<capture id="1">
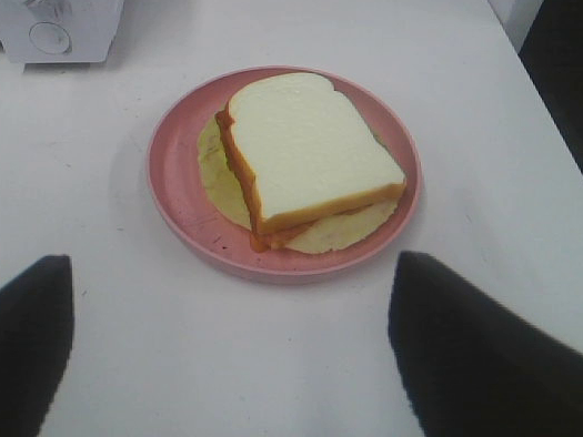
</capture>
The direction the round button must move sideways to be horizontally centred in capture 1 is right.
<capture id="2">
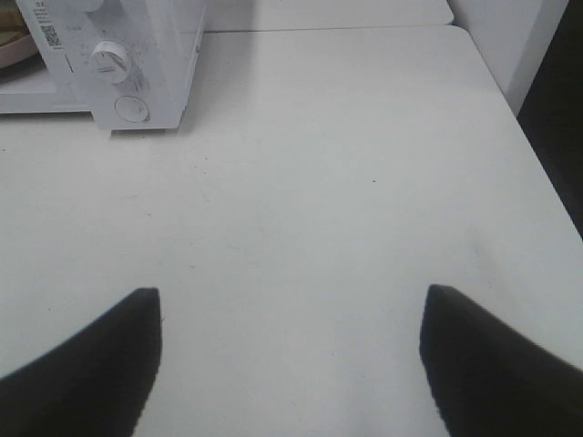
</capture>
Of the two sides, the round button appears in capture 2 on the left.
